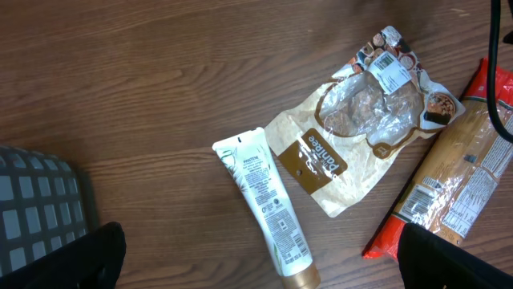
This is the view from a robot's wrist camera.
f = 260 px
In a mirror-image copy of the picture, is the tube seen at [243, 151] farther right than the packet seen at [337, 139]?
Yes.

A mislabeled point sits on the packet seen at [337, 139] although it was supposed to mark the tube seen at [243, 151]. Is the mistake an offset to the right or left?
Right.

